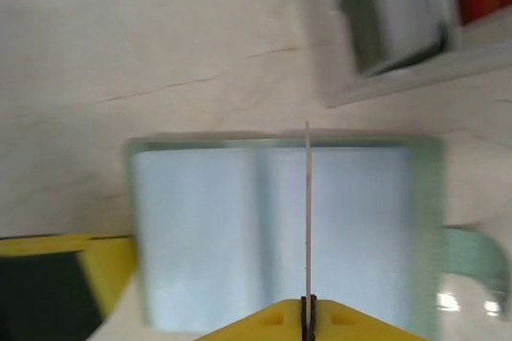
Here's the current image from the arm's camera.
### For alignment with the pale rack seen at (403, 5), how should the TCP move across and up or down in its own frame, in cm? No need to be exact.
3 cm to the right; 7 cm up.

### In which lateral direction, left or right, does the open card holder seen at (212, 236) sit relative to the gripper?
Left.

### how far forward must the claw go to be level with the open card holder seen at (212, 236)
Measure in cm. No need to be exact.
Approx. 9 cm.

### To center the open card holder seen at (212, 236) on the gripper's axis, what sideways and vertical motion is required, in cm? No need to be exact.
5 cm to the left; 4 cm down.

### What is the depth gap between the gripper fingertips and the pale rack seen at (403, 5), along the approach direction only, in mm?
Approx. 50 mm.

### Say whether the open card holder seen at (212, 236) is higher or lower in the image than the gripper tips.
Higher.

